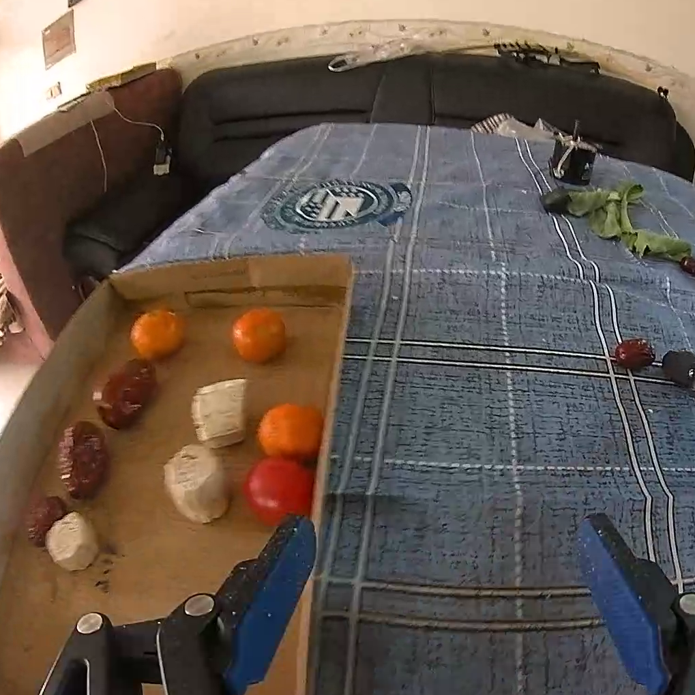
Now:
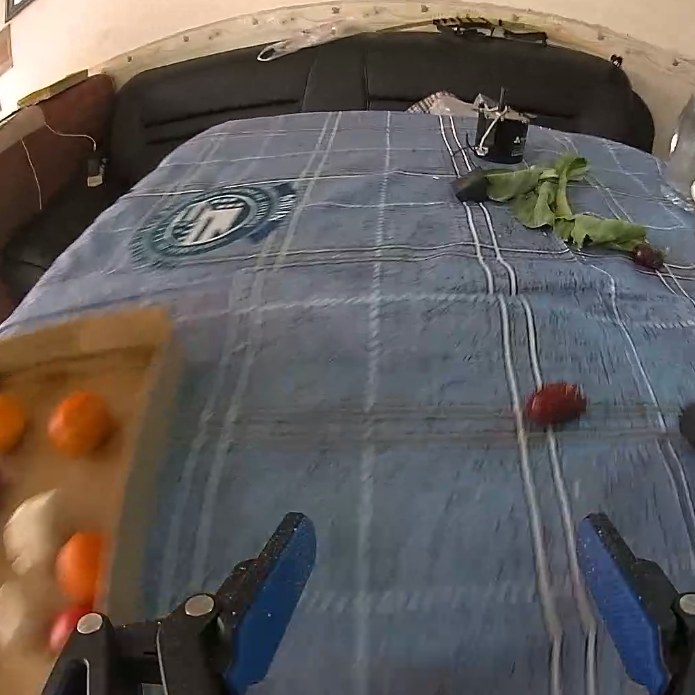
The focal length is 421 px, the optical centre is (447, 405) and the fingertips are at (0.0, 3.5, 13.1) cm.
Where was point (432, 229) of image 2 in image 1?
[528, 231]
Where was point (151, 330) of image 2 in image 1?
[335, 272]
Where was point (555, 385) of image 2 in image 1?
[633, 340]
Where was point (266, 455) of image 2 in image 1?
[430, 371]
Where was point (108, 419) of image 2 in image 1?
[284, 335]
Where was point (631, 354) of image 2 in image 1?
[682, 332]
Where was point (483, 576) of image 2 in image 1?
[595, 457]
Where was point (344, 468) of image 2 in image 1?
[492, 383]
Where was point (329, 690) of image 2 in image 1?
[494, 527]
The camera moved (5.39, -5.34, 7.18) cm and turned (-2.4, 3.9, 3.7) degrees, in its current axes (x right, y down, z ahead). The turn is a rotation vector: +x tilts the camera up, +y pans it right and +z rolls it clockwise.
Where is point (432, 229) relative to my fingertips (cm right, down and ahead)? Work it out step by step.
In image 1: (528, 231)
Lens distortion: too large to triangulate
Depth ≈ 30.0 cm
Right of the camera ≈ -1.1 cm
Down from the camera ≈ -13.4 cm
Offset = (right, down, depth) - fingertips = (-1.1, -13.4, 30.0) - (0.0, 3.5, 13.1) = (-1.1, -16.9, 16.9) cm
Would closing now pinch that exact spot? no
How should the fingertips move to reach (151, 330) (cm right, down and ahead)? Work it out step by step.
In image 1: (335, 272)
Lens distortion: too large to triangulate
Depth ≈ 17.5 cm
Right of the camera ≈ -15.3 cm
Down from the camera ≈ -3.9 cm
Offset = (right, down, depth) - fingertips = (-15.3, -3.9, 17.5) - (0.0, 3.5, 13.1) = (-15.3, -7.4, 4.4) cm
Would closing now pinch that exact spot? no
